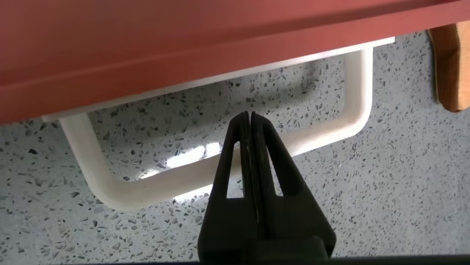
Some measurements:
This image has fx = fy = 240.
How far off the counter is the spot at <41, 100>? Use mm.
74
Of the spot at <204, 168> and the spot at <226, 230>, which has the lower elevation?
spot at <204, 168>
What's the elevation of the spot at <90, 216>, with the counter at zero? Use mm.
0
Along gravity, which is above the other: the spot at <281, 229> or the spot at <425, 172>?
spot at <281, 229>
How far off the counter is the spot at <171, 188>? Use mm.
44
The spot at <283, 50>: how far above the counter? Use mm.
75
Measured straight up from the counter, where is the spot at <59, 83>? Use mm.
75
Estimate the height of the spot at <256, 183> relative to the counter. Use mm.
77
